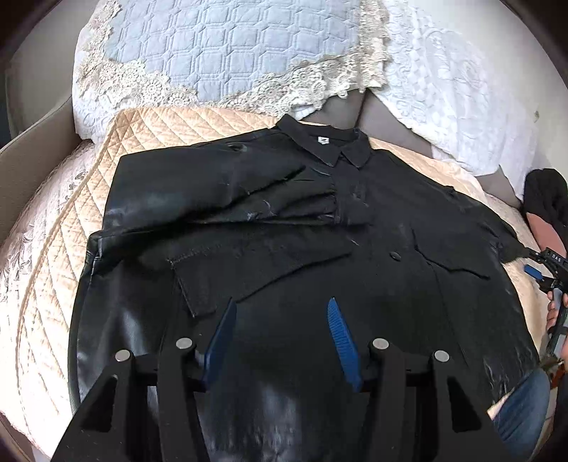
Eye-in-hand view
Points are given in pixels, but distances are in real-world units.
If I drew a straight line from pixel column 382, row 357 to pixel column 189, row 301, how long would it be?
Approx. 127 mm.

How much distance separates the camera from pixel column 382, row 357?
Approx. 63 mm.

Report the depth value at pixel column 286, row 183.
Approx. 231 mm.

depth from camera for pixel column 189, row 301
Approx. 141 mm.

